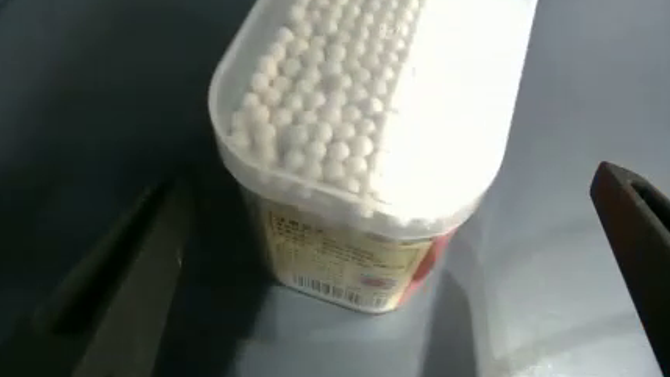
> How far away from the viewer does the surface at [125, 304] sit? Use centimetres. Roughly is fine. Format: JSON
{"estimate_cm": 9}
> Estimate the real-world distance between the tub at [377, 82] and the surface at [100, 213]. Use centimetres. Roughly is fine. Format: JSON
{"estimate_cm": 12}
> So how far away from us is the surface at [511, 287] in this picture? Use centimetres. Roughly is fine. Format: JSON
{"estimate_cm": 18}
